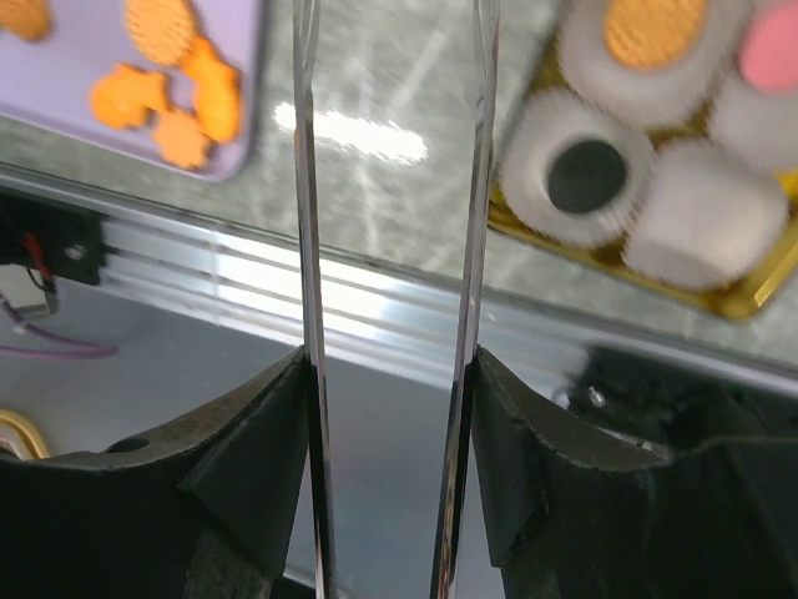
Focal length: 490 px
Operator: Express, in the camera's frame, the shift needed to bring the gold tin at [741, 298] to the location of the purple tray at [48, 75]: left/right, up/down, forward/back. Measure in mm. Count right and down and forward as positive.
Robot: -461, -162, 63
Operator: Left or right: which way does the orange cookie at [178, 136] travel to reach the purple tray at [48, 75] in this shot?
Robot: left
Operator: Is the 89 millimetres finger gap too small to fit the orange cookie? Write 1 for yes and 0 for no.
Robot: 0
